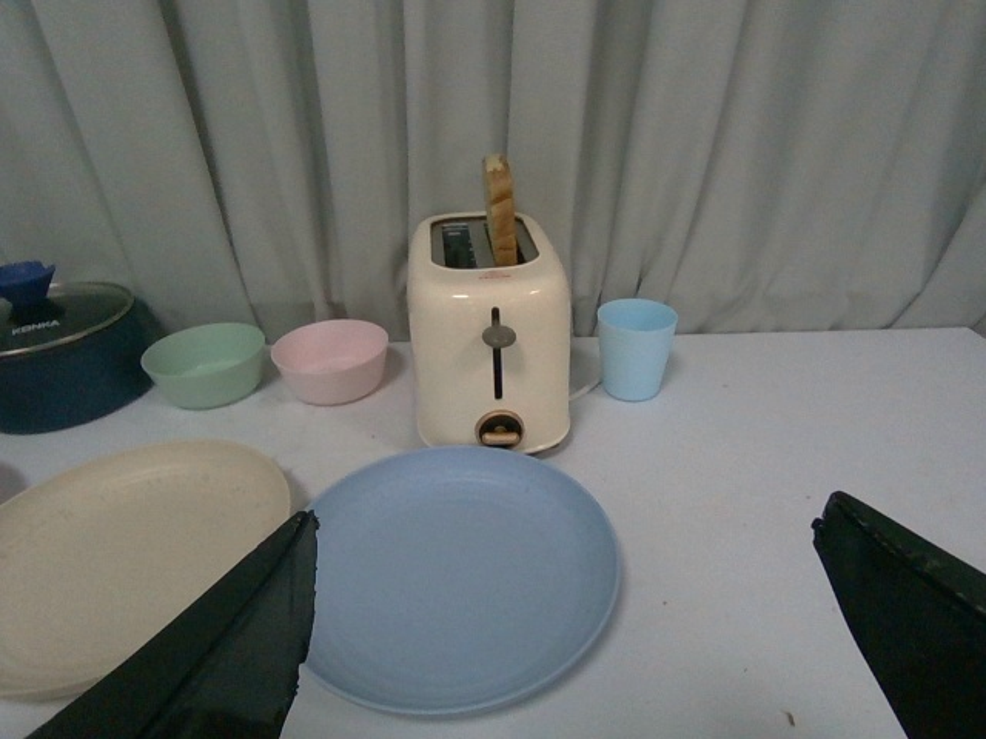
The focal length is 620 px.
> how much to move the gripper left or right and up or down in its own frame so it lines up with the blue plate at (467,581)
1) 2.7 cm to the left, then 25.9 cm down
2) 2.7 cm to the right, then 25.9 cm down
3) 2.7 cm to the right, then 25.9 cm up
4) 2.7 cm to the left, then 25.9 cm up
1
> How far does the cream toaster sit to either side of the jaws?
1.2 cm to the left
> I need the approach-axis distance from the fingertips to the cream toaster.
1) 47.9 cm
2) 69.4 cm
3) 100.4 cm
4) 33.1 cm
4
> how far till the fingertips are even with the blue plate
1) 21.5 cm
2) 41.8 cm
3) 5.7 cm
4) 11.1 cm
1
